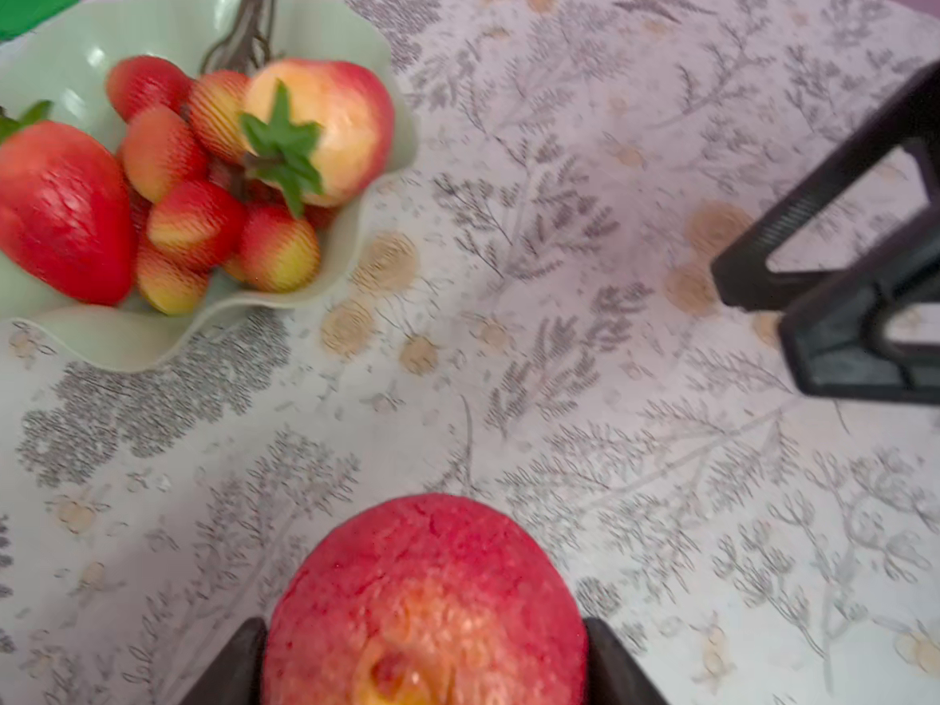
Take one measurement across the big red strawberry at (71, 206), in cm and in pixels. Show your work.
Actual span ≈ 6.1 cm
Edge pixels: (24, 270), (112, 153)
Apparent span = sqrt((112 - 24)^2 + (270 - 153)^2) = 146 px
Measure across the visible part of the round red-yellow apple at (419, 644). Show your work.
Actual span ≈ 4.8 cm
Edge pixels: (268, 644), (588, 644)
Apparent span = 588 - 268 = 320 px
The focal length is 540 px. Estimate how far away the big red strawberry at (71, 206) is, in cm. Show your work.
Depth = focal length * actual span / apparent span = 540 * 6.1 / 146 = 22.6 cm
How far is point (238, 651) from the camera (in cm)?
8.2
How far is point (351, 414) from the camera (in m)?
0.249
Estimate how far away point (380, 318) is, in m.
0.270
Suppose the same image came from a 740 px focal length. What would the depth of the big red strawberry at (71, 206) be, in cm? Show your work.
Depth = focal length * actual span / apparent span = 740 * 6.1 / 146 = 30.9 cm
